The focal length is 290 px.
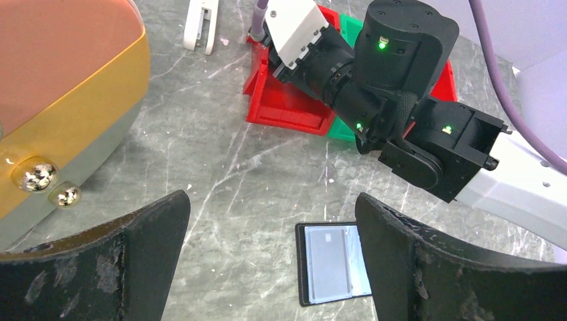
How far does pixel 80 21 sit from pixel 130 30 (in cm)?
4.1

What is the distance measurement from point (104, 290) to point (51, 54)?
4.71 inches

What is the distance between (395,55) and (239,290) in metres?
0.297

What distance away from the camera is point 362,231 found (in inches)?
5.24

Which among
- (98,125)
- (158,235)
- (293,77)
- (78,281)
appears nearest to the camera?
(78,281)

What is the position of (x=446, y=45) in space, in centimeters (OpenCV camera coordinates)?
(12.2, -8.7, 21.2)

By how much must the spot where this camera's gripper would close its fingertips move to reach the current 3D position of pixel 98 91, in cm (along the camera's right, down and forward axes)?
(-11.5, -6.4, 3.9)

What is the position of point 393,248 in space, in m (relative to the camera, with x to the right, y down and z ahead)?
(0.038, 0.029, 0.098)

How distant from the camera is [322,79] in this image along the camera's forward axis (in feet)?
0.996

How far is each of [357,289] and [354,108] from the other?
0.260 m

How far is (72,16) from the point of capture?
0.131 meters

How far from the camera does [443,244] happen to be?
0.266 ft

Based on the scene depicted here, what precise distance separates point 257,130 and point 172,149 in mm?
119

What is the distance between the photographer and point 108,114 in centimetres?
22.2

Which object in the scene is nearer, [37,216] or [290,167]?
[37,216]

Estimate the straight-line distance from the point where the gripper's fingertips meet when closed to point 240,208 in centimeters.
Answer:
22.7

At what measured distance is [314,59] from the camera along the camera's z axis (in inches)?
12.21

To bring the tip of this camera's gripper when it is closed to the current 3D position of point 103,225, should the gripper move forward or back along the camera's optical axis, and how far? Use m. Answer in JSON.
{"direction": "back", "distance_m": 0.052}

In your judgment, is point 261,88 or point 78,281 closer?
point 78,281

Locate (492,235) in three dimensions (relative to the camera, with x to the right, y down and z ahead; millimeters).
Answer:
(414, 145, 563)

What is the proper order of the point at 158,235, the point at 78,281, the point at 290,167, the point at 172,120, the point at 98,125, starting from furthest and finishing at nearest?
the point at 290,167
the point at 172,120
the point at 98,125
the point at 158,235
the point at 78,281

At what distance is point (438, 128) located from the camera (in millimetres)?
250

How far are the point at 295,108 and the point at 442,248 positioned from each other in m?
0.360

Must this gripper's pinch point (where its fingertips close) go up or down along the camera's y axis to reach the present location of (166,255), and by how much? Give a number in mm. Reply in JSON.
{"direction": "down", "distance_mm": 21}

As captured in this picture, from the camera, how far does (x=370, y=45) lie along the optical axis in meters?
0.228

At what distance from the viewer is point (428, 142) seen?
9.60 inches

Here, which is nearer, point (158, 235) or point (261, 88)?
point (158, 235)
